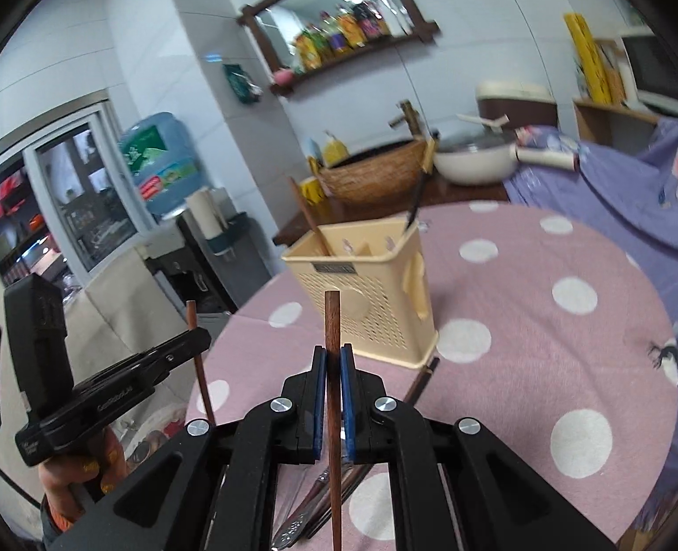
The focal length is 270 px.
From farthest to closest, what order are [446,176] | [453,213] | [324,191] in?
[324,191] → [446,176] → [453,213]

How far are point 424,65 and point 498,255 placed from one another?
2.960 ft

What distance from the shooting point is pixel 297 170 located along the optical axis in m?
1.158

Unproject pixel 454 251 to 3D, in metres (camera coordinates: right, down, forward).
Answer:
(0.210, -0.045, 0.459)

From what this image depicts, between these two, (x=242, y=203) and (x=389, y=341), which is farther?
(x=242, y=203)

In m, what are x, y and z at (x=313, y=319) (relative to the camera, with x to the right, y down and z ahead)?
(-0.043, 0.075, 0.456)

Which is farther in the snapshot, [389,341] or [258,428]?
[389,341]

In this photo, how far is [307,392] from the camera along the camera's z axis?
84mm

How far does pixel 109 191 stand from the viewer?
2.806 feet

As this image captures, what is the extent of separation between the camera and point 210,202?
814 millimetres

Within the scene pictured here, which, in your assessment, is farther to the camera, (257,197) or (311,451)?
(257,197)

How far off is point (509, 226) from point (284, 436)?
53.9 cm

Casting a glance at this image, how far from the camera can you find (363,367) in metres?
0.330

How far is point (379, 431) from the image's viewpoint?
6.9cm

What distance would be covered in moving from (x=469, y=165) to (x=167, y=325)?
128.5cm

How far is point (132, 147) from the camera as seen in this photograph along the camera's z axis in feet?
2.261

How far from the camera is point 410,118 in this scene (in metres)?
0.892

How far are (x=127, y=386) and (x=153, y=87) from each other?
1.321 meters

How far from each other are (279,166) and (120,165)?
30.19 inches

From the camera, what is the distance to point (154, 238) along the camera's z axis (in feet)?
2.844

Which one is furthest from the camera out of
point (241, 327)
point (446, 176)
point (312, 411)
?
point (446, 176)

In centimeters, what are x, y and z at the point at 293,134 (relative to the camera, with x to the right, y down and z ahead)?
(-21.4, -67.8, 116.1)

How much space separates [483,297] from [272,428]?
13.86 inches
